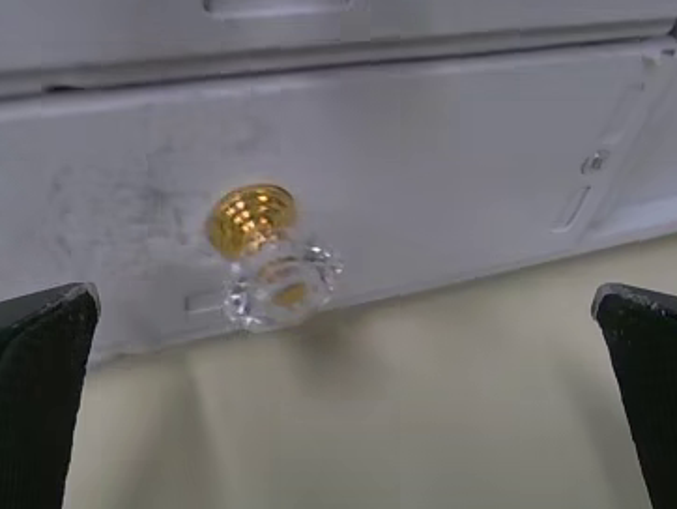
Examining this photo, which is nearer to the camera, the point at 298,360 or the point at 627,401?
the point at 627,401

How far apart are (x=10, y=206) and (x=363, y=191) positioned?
0.053 metres

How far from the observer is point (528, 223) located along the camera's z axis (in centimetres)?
14.5

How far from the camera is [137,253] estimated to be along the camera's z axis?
0.107 metres

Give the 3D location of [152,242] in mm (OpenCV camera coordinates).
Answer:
(-27, -2, 107)

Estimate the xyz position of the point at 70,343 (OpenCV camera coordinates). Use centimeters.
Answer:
(-3.2, 1.1, 8.7)

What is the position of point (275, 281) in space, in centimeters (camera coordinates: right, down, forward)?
(-0.9, 0.4, 10.4)

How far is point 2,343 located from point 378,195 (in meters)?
0.066

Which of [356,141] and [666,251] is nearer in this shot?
[356,141]

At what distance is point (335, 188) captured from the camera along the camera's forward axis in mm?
114

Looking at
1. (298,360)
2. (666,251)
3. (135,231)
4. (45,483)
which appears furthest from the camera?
(666,251)

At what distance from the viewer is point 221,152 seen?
3.93 inches

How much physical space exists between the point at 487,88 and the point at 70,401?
7.3 centimetres

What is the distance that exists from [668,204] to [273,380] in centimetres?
9.8

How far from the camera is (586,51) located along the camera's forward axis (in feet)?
0.379

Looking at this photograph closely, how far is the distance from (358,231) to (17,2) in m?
0.067

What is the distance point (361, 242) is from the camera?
128 millimetres

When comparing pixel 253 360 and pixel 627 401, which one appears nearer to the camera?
pixel 627 401

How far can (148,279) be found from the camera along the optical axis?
11.2cm

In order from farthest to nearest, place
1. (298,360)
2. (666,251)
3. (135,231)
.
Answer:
(666,251) > (298,360) > (135,231)

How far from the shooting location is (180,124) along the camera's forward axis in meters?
0.094

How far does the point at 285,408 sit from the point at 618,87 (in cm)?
7.7

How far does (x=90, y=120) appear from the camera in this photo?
8.8cm
